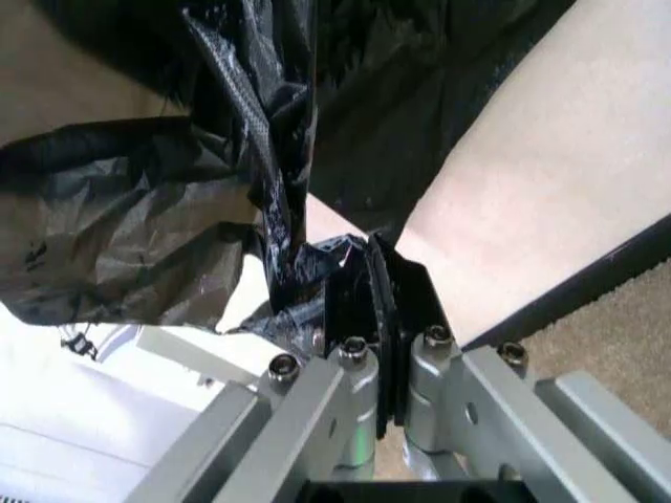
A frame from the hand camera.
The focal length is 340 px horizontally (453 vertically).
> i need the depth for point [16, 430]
Around 0.860 m
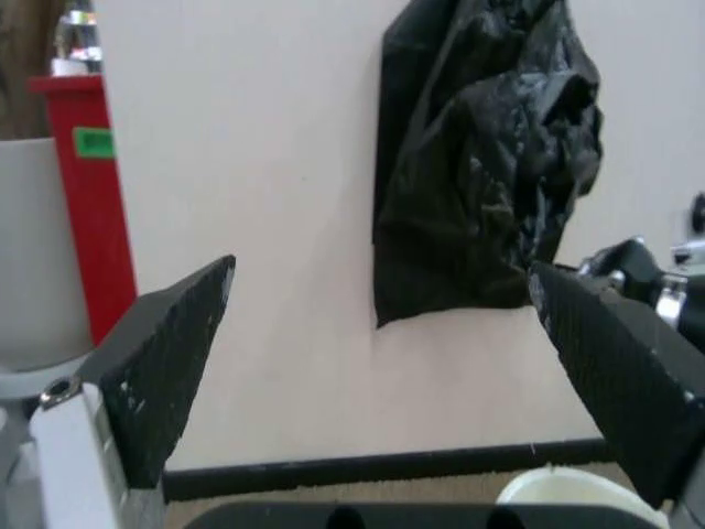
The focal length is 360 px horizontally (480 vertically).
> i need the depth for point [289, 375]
Around 0.658 m
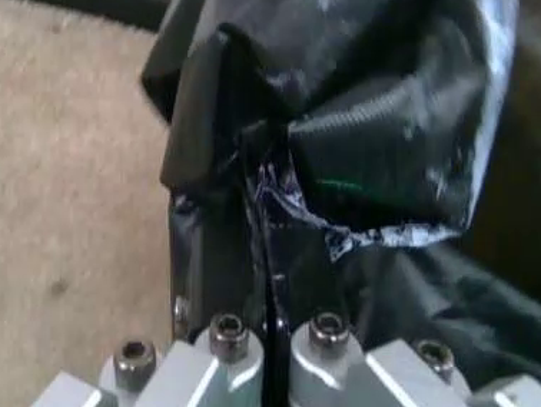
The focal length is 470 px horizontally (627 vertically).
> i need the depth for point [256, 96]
Around 0.131 m
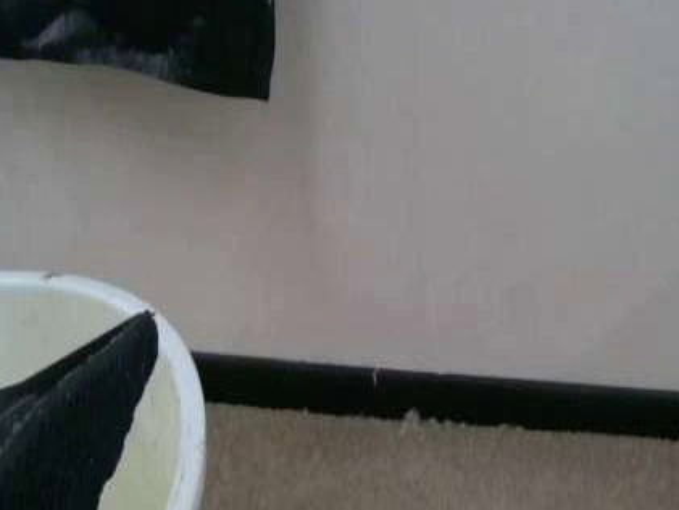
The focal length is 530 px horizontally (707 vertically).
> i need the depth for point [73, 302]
Around 0.305 m
